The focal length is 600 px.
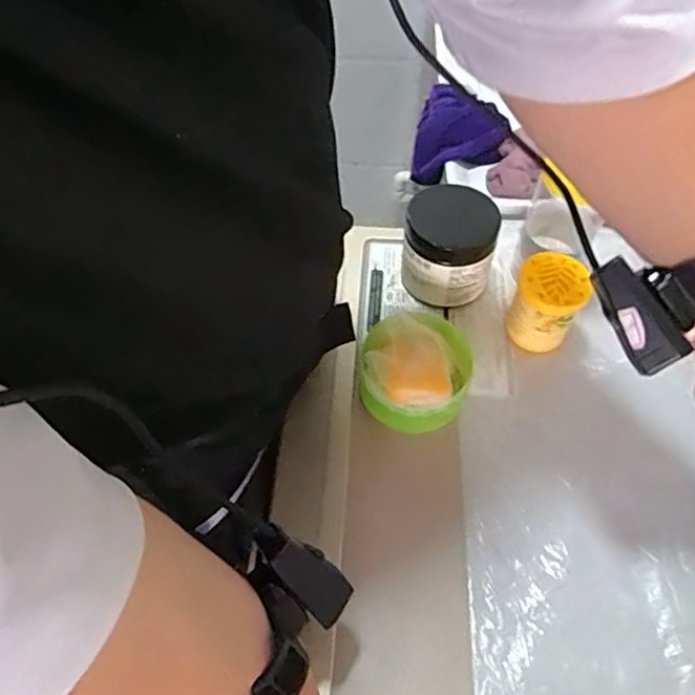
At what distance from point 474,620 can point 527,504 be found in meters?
0.103

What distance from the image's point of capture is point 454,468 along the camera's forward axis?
0.516 meters

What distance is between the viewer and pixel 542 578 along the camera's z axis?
18.30 inches

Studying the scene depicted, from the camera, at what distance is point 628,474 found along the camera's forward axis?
514mm

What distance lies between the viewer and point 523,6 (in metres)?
0.285

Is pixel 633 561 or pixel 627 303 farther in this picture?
pixel 633 561

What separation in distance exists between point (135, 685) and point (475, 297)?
45.4cm

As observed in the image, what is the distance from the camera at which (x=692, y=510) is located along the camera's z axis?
0.489m

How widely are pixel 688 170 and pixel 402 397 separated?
262 millimetres

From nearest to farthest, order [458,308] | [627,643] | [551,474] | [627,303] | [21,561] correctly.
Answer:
[21,561] < [627,303] < [627,643] < [551,474] < [458,308]

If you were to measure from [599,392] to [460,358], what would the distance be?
14.4cm

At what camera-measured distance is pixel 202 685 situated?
0.282 meters

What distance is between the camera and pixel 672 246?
32.5 centimetres

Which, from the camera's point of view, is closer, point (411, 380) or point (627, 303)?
point (627, 303)

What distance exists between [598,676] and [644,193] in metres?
0.333

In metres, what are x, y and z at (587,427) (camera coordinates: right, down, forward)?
(0.217, 0.072, 0.539)

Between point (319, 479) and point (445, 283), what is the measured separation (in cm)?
21.7

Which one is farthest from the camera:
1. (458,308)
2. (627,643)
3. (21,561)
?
(458,308)

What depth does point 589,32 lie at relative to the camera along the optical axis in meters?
0.276

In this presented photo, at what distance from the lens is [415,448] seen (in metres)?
0.530

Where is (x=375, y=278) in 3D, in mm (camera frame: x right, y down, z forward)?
(30, -73, 637)

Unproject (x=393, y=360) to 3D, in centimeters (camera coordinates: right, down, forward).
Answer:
(4.0, 1.1, 51.6)

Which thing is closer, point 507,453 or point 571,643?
point 571,643
